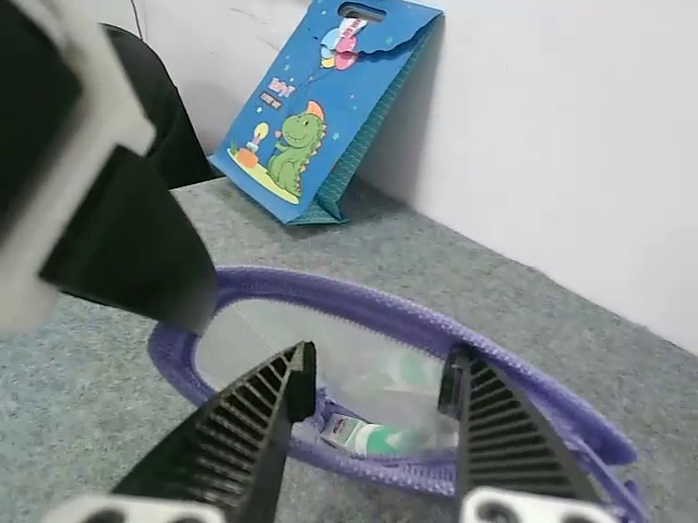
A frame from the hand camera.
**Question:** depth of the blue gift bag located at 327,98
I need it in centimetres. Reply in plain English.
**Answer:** The blue gift bag located at 327,98 is at a depth of 53.8 centimetres.

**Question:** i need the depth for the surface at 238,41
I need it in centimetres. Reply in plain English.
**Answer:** The camera sees the surface at 238,41 at a depth of 81.7 centimetres.

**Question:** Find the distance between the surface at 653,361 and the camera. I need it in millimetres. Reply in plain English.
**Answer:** In this image, the depth of the surface at 653,361 is roughly 394 millimetres.

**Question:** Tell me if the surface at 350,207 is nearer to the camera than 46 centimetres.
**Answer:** no

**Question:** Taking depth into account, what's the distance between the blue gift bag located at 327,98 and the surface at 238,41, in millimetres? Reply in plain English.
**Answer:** The segment joining the blue gift bag located at 327,98 and the surface at 238,41 has a length of 375 millimetres.

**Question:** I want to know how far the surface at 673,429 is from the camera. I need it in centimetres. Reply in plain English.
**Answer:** Looking through the camera, the surface at 673,429 is about 33.6 centimetres away.

